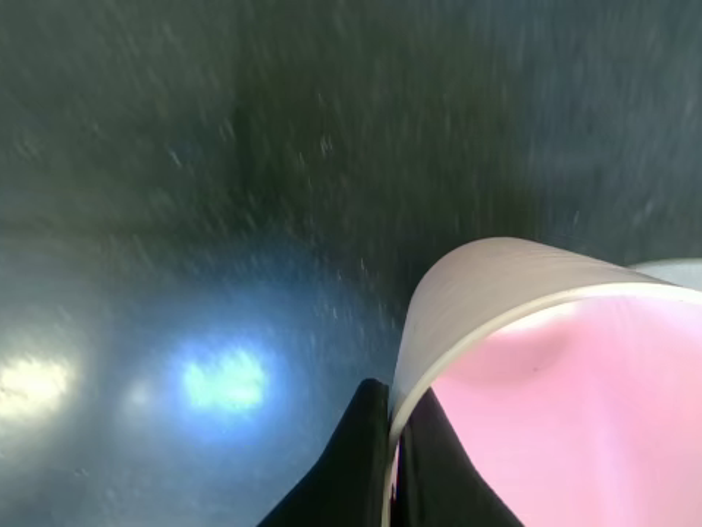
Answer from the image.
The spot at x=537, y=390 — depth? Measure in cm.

About 14.1 cm from the camera.

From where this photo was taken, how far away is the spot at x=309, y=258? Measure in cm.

15.2 cm from the camera.

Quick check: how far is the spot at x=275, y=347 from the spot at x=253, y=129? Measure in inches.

Just about 2.7 in.

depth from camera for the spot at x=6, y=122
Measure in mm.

Roughly 119 mm.

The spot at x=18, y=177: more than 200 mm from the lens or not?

no

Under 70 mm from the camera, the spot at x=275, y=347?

no

